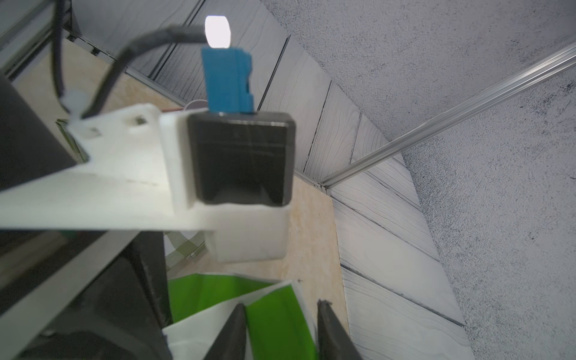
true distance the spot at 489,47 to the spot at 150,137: 0.61 meters.
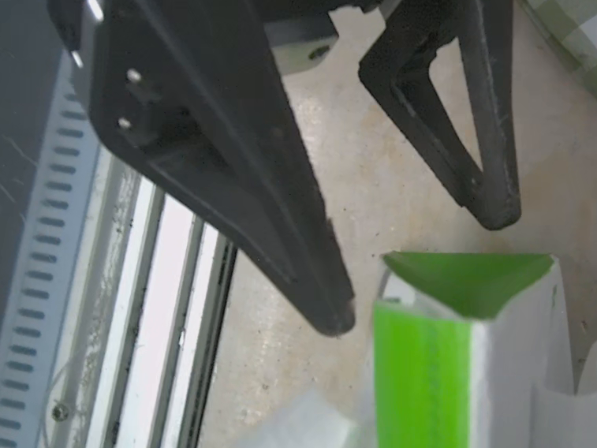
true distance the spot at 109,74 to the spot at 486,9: 0.10 meters.
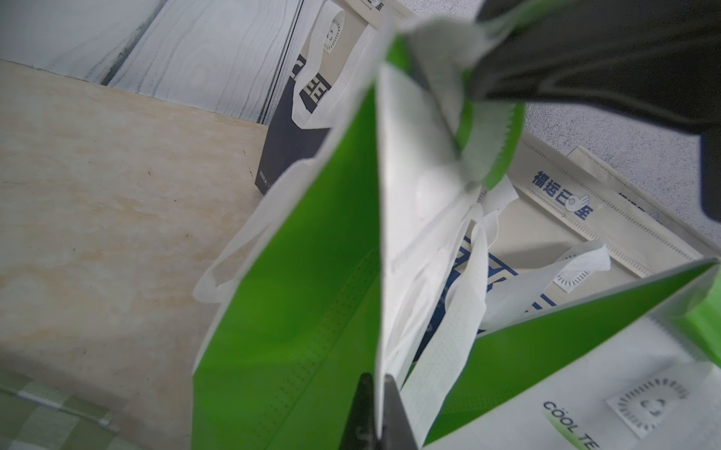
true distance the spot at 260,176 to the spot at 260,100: 0.21 meters.
